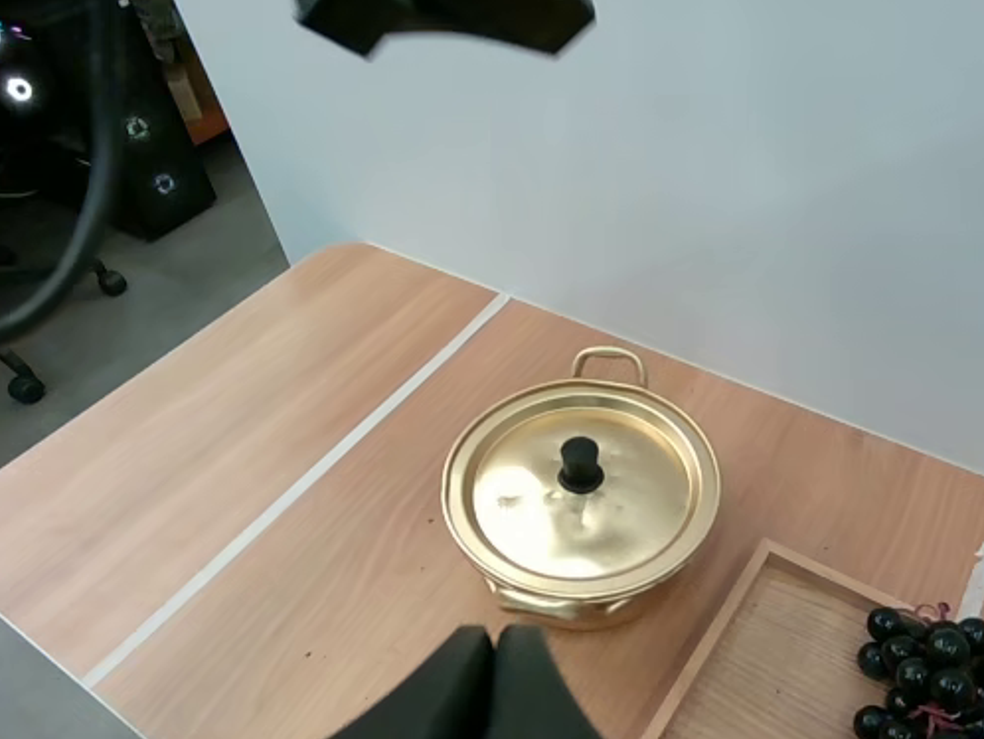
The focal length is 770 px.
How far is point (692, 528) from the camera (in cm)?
44.3
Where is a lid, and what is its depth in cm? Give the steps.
Location: (581, 487)
Opposite edges: (472, 558), (693, 422)
Apparent span = √((693 − 472)² + (558 − 422)²) = 259 px
Physical span ≈ 16.6 cm
Distance from the camera = focal length × physical span ÷ apparent span = 770 × 16.6 ÷ 259 = 49.4 cm
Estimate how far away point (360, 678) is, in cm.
46.6
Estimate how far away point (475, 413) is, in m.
0.616
